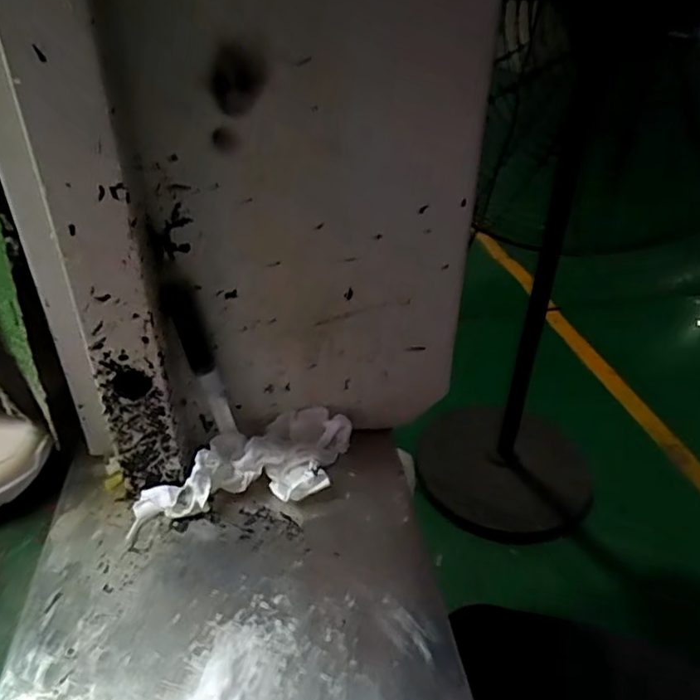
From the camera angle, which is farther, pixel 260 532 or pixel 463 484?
pixel 463 484

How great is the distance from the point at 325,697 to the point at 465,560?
3.005 ft

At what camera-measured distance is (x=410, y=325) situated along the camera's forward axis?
0.40m

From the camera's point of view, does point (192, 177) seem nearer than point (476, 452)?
Yes

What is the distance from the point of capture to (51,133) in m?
0.26

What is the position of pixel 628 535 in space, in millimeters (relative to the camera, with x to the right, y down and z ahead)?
(590, 392, 1221)

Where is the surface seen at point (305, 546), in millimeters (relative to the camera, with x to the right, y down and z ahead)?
(-28, 123, 368)

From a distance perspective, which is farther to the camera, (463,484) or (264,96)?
(463,484)

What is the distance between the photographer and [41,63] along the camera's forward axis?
241 millimetres

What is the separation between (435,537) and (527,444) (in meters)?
0.31

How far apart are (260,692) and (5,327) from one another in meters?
0.26

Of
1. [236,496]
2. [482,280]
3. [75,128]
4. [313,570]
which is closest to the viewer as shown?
[75,128]

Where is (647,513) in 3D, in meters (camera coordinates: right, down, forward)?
(0.640, 0.352, 1.238)

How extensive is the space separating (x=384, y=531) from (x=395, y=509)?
0.02m

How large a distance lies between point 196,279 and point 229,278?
1.9cm

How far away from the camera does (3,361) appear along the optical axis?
37.8 cm

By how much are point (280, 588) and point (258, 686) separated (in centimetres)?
5.4

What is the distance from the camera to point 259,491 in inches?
15.66

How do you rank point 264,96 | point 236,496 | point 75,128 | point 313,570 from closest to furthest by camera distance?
point 75,128 < point 264,96 < point 313,570 < point 236,496

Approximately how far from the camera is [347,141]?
1.068 ft

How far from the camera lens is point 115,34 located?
0.909 ft

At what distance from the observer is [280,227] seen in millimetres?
341

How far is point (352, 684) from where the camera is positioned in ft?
0.99
